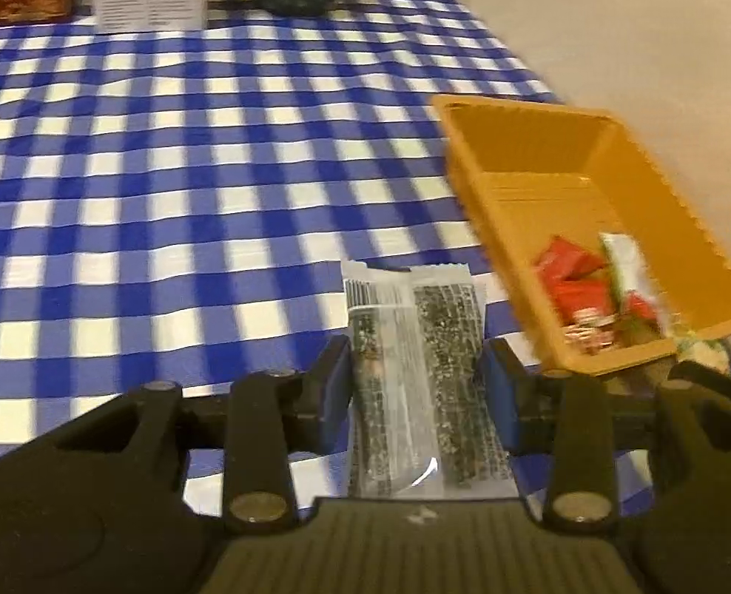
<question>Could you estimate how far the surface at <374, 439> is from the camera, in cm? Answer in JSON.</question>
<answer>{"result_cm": 14.1}</answer>
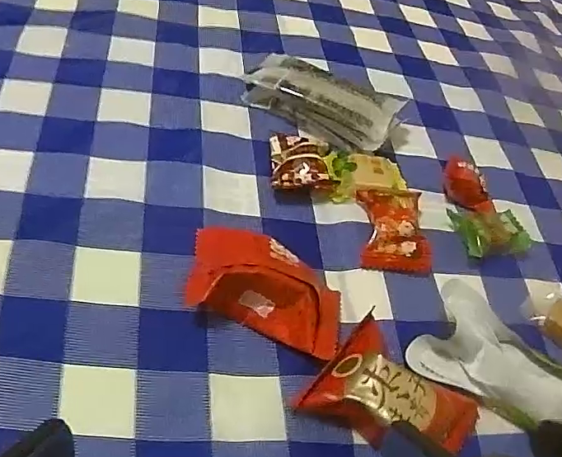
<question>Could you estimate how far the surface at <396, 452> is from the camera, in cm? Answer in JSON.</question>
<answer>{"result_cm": 12.5}</answer>
